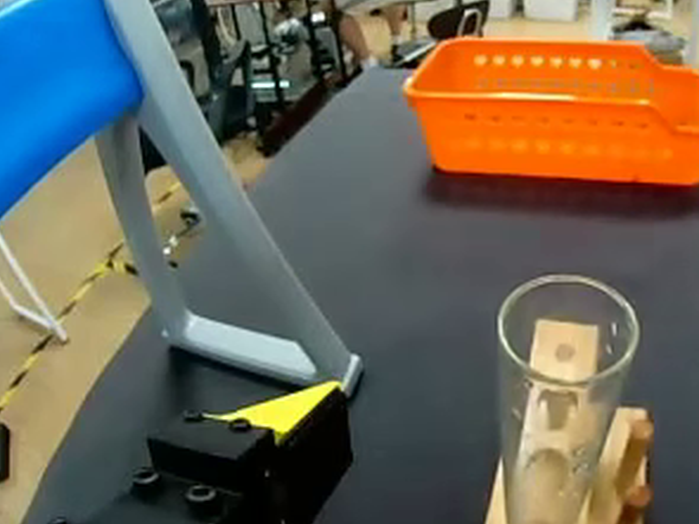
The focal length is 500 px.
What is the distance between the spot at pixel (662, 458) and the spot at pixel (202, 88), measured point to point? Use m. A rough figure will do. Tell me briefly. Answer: Just about 1.49 m.
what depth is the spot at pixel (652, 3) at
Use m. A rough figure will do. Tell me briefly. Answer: Depth: 2.94 m.
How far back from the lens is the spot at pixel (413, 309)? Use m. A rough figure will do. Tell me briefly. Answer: 0.36 m, roughly.
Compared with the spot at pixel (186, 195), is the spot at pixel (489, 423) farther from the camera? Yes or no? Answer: No
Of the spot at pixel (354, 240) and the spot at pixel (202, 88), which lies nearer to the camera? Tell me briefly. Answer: The spot at pixel (354, 240), I think.
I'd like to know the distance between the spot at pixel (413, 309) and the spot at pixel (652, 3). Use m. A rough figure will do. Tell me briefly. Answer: Roughly 3.93 m in a straight line.
